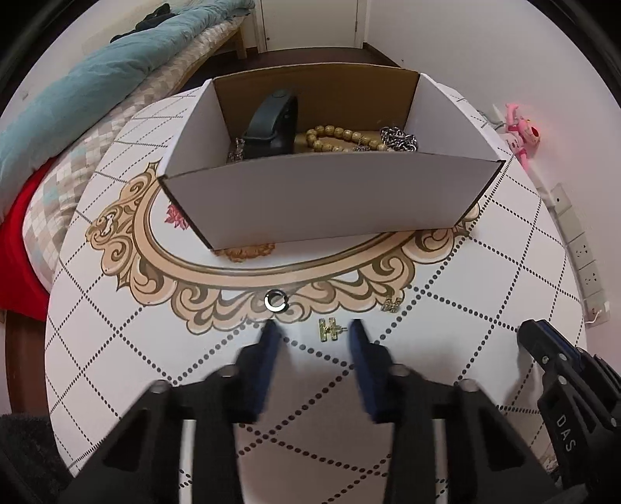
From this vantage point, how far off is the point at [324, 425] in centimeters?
10.5
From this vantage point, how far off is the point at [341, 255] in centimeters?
14.5
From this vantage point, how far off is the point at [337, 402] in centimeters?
11.1
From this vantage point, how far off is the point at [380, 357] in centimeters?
8.9
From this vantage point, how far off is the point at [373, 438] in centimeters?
10.1
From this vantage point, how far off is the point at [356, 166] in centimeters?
9.5
